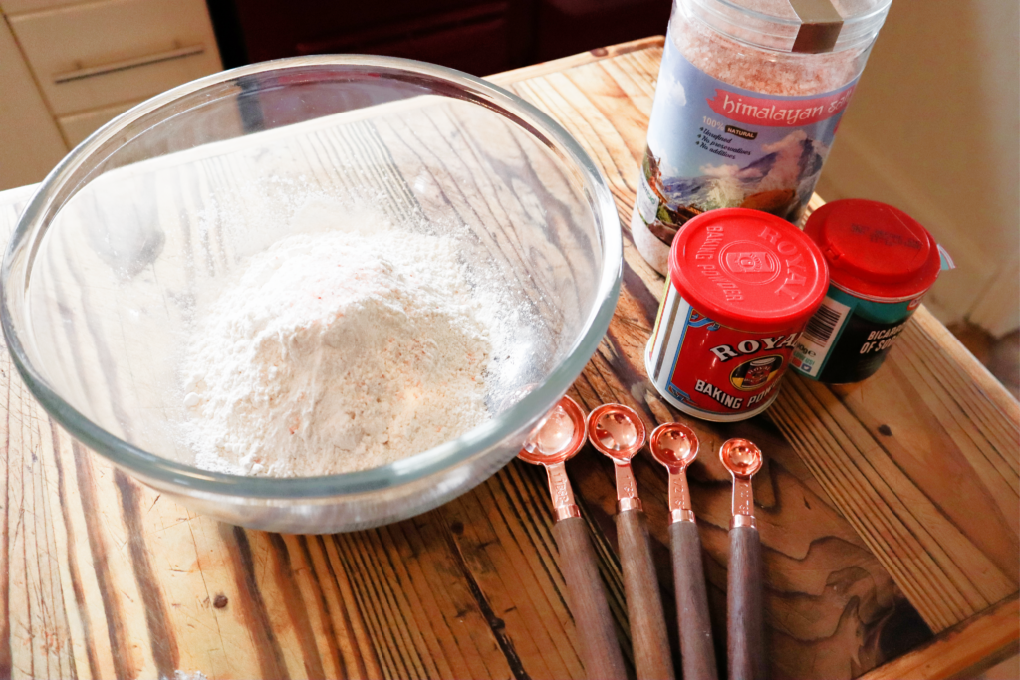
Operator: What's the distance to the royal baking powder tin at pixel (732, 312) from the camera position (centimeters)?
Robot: 39.3 cm
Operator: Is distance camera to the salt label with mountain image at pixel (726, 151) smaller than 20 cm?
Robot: Nope
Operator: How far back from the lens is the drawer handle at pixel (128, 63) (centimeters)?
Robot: 89.6 cm
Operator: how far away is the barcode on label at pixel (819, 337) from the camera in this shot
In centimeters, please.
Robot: 44.4 cm
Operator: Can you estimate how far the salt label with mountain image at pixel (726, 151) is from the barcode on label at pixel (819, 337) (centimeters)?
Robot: 9.5 cm
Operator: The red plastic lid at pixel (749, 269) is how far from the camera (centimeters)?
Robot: 41.0 cm
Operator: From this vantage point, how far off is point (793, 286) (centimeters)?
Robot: 40.3 cm
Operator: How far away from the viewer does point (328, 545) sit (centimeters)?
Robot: 40.7 cm
